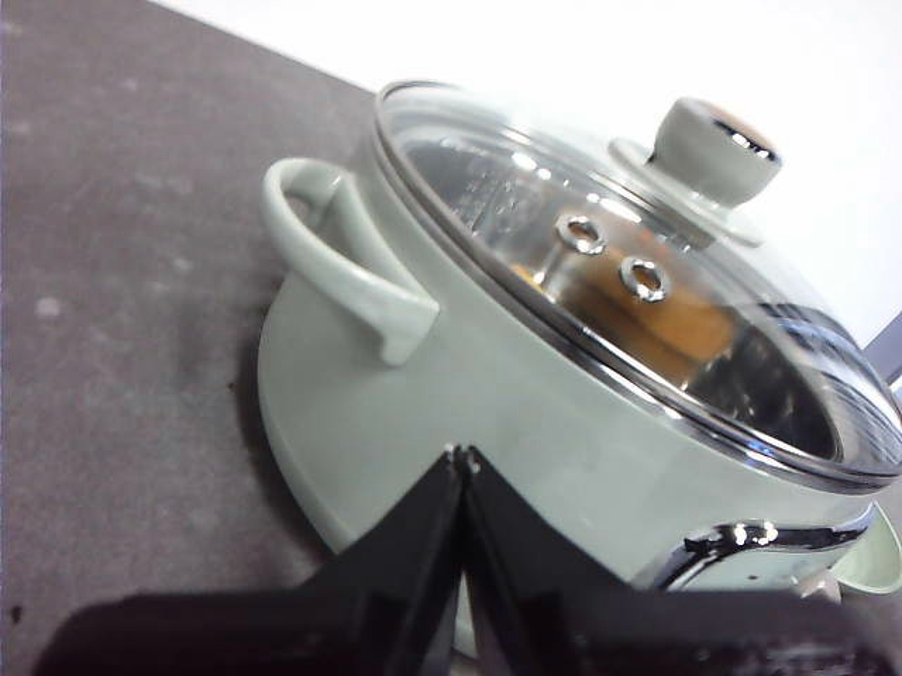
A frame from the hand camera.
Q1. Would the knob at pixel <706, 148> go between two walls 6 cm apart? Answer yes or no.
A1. yes

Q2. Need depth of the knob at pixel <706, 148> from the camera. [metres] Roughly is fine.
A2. approx. 0.23 m

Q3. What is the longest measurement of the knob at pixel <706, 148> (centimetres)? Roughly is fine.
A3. approx. 4 cm

